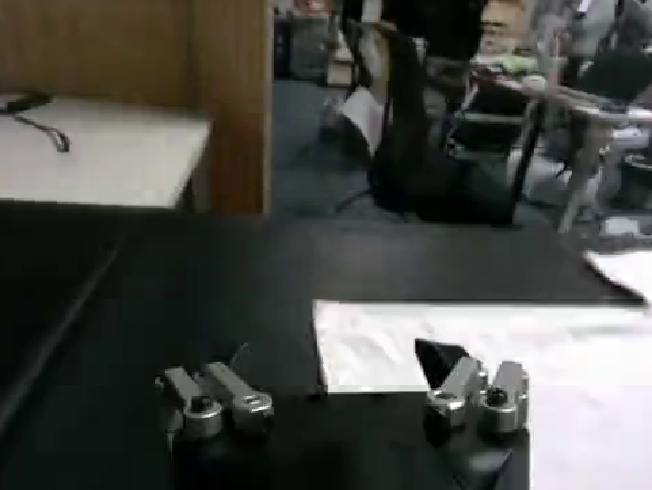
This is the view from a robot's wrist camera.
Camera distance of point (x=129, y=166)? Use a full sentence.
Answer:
Point (x=129, y=166) is at a depth of 29.6 inches.
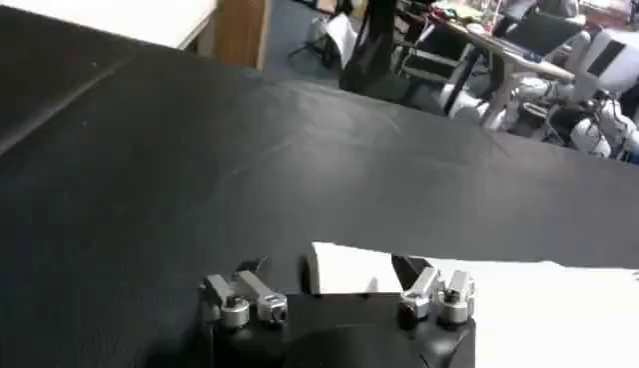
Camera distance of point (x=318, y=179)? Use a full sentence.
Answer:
Point (x=318, y=179) is at a depth of 12.9 inches.
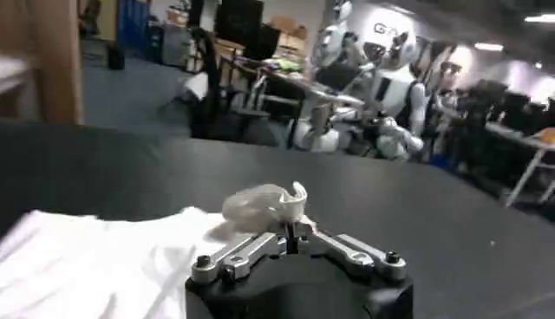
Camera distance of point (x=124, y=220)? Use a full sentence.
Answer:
Point (x=124, y=220) is at a depth of 12.7 inches.
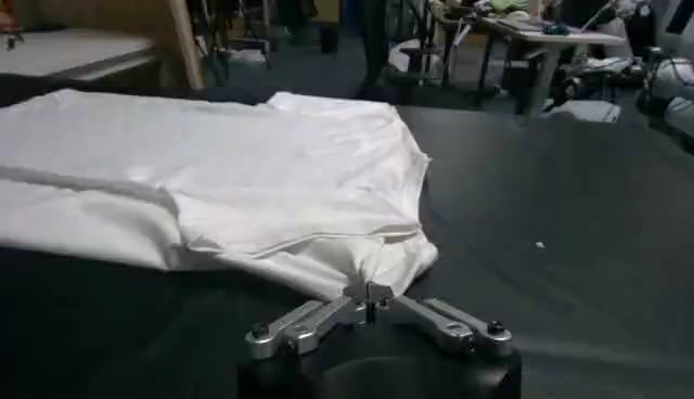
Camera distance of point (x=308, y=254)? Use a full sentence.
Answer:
Point (x=308, y=254) is at a depth of 9.4 inches.
